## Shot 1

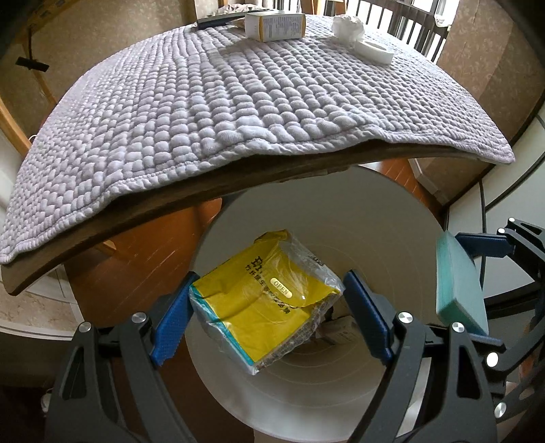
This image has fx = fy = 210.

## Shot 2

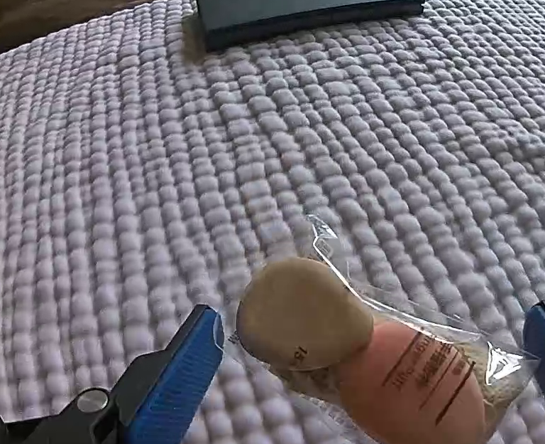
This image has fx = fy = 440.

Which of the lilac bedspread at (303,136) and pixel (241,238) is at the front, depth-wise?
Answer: Pixel (241,238), I think.
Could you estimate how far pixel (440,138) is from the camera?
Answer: Somewhere near 20.5 centimeters.
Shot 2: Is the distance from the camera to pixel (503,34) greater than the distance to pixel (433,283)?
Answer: yes
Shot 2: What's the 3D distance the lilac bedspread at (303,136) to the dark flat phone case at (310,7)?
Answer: Close to 11.2 centimeters.
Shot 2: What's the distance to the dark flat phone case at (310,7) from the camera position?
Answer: About 26.4 centimeters.
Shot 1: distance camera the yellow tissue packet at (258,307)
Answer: Roughly 9.1 centimeters from the viewpoint.
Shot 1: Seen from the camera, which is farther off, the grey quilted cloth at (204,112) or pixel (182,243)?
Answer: Pixel (182,243) is the farther one.
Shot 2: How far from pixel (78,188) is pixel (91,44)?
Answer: Estimated: 14.5 centimeters.
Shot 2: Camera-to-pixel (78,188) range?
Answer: Maybe 20.7 centimeters.
